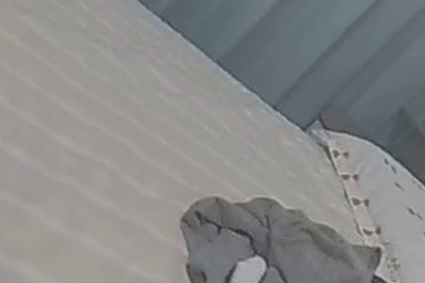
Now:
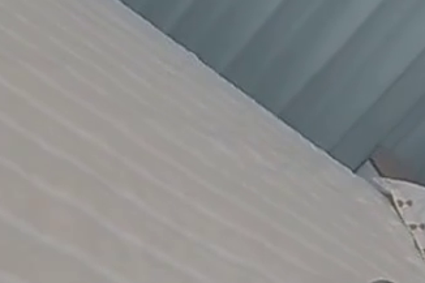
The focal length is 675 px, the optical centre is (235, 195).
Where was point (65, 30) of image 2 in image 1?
out of view
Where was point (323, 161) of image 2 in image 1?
[253, 102]
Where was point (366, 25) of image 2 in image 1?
out of view
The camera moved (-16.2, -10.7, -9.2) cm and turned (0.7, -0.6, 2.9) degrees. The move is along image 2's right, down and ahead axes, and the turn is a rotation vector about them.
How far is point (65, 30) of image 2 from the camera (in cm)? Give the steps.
Match in image 1: out of view, so can't triangulate
Depth ~ 101.6 cm
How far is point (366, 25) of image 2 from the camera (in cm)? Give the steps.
Match in image 1: out of view, so can't triangulate
Depth ~ 180.8 cm
